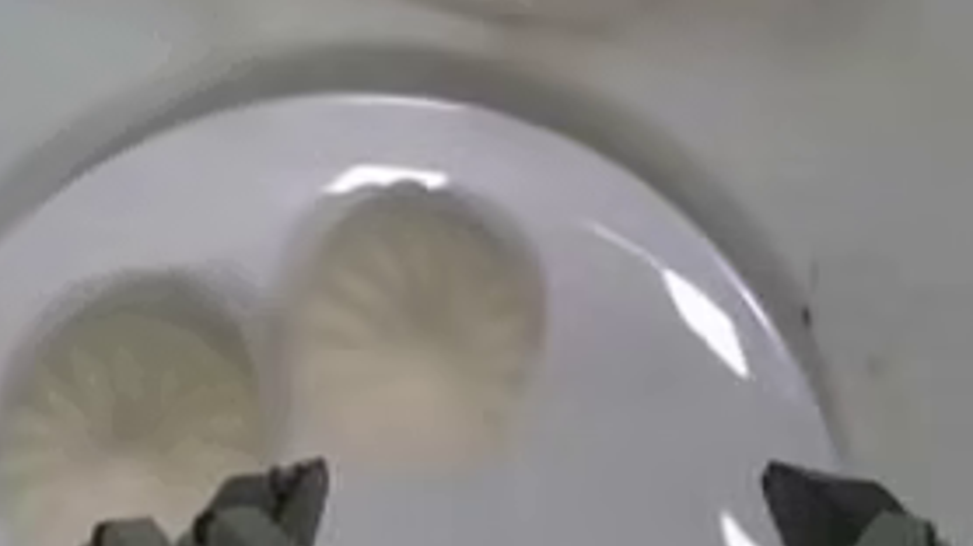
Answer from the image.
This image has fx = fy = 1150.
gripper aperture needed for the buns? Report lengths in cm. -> 8.7
